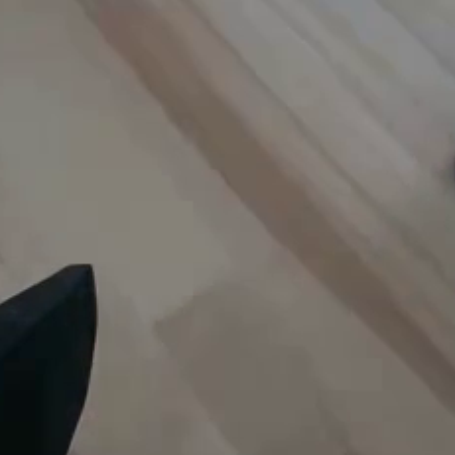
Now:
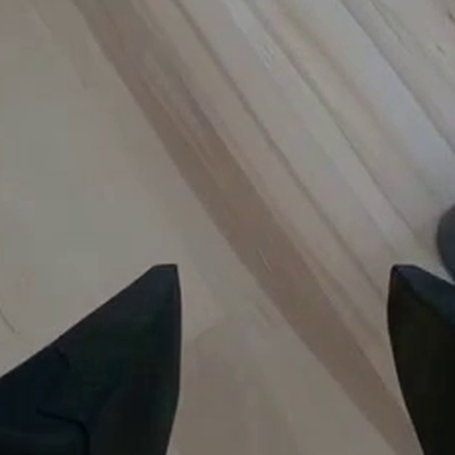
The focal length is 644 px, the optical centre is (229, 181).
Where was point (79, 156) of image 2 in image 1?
[83, 129]
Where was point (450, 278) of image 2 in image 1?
out of view
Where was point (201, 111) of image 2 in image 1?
[201, 77]
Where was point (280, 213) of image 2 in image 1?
[289, 164]
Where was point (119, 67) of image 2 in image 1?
[117, 46]
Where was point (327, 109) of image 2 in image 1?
[330, 62]
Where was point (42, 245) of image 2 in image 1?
[51, 213]
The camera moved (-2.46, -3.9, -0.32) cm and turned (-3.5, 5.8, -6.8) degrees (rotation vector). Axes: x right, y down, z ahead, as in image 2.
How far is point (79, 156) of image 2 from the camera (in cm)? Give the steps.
In image 1: (83, 129)
Lens distortion: small
Corrected for the turn = (83, 129) rotated by (3.5, -5.8, 6.8) degrees = (21, 66)
Shift in y = 66 − 156 = -90 px
Pixels from centre = 66 − 181 = -115 px
Depth = (focal length × move down − pixels from centre × move ahead) / shift = (644 × (-3.9) − (-115) × (-0.32)) / (-90) = (-2511.6 − 36.8) / (-90) = -2548.4 / (-90) = 28.3 cm
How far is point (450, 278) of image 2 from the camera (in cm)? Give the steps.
In image 1: out of view, so can't triangulate
Depth by eye ≈ 31.3 cm
